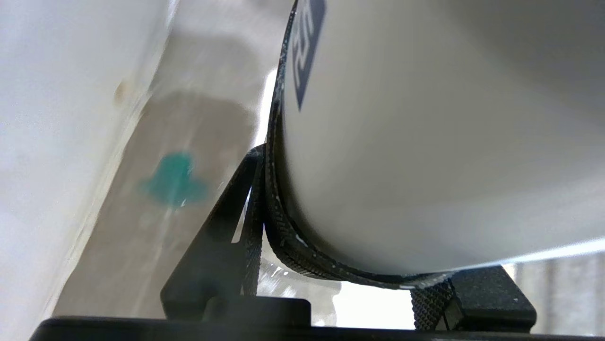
the surface at 350,309 depth: 10.7 inches.
